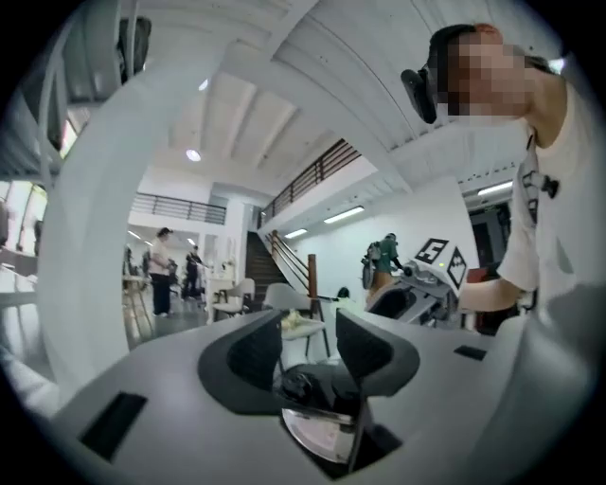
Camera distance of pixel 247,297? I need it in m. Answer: 1.665 m
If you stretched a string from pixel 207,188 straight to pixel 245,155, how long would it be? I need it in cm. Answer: 228.5 cm
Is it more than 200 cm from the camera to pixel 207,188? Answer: Yes
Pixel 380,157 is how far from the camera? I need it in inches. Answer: 68.4 in
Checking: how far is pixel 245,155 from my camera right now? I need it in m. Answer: 5.726 m
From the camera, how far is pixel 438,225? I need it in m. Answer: 2.181 m
